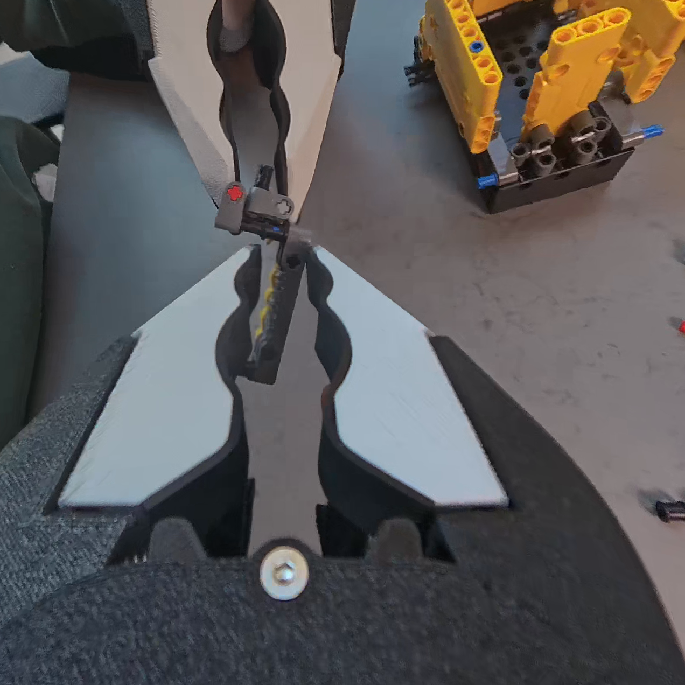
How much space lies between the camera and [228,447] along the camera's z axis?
71 mm

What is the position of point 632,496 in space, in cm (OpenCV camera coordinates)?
(10.9, 5.7, 19.3)

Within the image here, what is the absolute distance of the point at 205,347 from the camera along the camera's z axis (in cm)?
8.9

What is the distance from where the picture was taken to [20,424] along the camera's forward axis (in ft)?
0.748

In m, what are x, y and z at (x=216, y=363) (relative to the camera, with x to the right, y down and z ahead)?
(-0.026, 0.004, 0.086)

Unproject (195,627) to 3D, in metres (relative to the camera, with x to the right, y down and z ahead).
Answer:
(-0.017, 0.030, 0.049)

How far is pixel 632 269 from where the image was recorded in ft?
0.684

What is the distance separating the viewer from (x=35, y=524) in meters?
0.058

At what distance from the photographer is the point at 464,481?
0.236 ft

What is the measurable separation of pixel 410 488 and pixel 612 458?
16.0 cm

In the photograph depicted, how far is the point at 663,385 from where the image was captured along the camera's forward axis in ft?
0.651

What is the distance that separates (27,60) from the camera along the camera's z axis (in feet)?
1.224

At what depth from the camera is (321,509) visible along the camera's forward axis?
0.680 ft

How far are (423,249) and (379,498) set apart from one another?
0.563ft

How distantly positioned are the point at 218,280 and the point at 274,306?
0.037 metres
